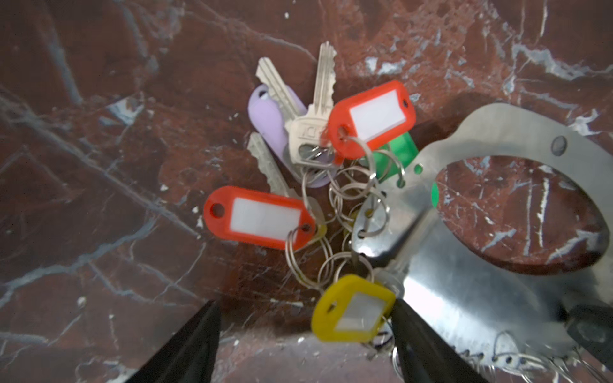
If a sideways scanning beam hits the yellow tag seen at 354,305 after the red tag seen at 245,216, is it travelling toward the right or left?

right

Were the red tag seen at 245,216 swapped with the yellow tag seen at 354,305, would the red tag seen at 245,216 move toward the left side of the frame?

no

